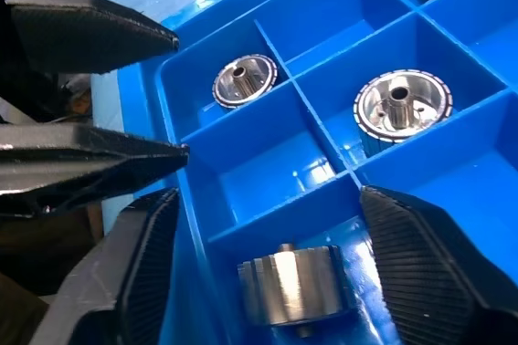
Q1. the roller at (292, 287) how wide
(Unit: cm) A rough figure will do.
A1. Somewhere near 3 centimeters.

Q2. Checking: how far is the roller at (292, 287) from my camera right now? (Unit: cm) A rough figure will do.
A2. I'd say 11 centimeters.

